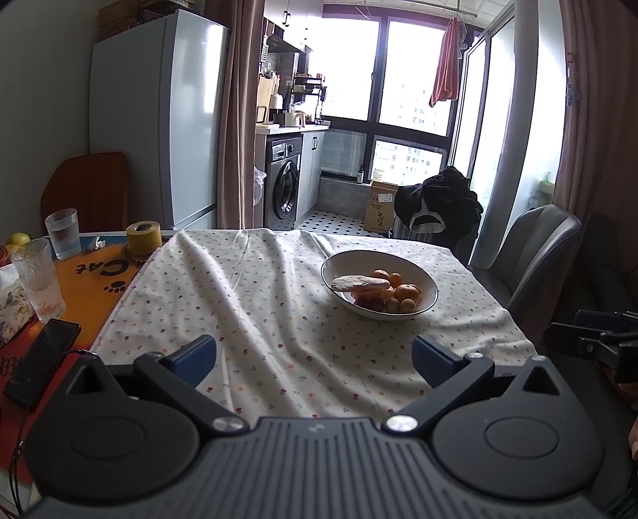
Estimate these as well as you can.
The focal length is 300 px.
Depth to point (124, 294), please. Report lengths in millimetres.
About 419 mm
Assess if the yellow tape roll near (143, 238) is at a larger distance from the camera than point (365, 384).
Yes
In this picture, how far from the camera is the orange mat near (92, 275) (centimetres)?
About 46.5 cm
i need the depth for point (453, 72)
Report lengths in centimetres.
About 164.1 cm
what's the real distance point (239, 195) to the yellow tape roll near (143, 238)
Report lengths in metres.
About 0.886 m
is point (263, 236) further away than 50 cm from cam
Yes
